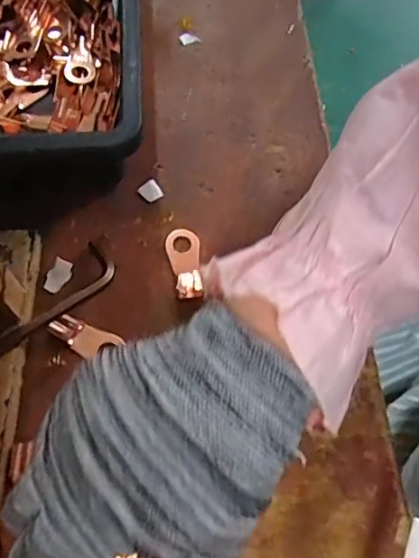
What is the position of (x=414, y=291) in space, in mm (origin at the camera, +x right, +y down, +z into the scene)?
(82, 4, 233)

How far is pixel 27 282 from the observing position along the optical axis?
0.977 feet

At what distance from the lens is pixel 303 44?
0.370 meters

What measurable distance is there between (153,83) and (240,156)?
0.256 feet

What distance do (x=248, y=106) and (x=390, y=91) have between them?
120 millimetres

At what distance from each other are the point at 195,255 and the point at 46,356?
0.092 meters

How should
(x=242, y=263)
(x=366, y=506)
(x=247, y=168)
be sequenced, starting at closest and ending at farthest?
(x=242, y=263), (x=366, y=506), (x=247, y=168)

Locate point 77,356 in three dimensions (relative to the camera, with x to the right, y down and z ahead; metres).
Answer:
(-0.067, 0.037, 0.299)

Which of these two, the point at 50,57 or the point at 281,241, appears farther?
the point at 50,57

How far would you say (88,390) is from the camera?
22.1 centimetres

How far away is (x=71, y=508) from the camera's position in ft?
0.681

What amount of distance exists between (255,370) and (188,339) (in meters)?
0.031

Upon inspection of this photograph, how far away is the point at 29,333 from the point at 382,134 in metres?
0.197

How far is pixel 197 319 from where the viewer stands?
0.242m

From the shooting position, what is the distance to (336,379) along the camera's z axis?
22.3 centimetres

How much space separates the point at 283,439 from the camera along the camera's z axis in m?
0.223

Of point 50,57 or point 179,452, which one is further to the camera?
point 50,57

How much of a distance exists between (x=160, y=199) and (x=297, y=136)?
9.7cm

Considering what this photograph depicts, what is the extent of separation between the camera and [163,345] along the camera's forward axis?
23.6 centimetres

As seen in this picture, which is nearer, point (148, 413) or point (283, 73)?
point (148, 413)

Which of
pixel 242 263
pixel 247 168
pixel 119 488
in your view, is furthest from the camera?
pixel 247 168

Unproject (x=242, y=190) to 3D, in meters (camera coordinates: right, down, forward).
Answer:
(0.020, -0.053, 0.336)

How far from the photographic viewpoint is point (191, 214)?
1.079 feet
